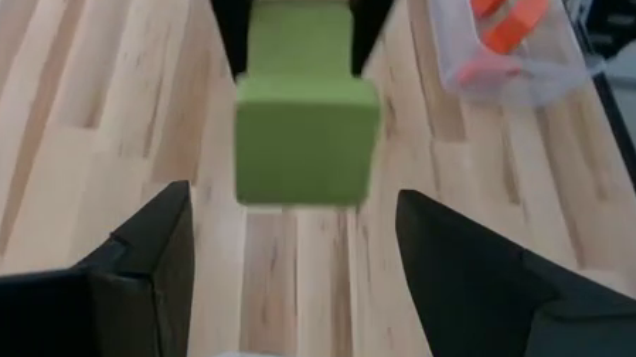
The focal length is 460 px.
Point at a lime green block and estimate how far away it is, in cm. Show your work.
Position in the image: (308, 108)
Edge pixels: (237, 102), (378, 102)
Size in pixels = 378 - 237 = 141 px
True size ≈ 2.8 cm
Depth = focal length · true size / size in pixels = 460 · 2.8 / 141 = 9.1 cm
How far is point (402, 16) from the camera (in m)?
0.541
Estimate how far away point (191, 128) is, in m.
0.420
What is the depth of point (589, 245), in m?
0.436
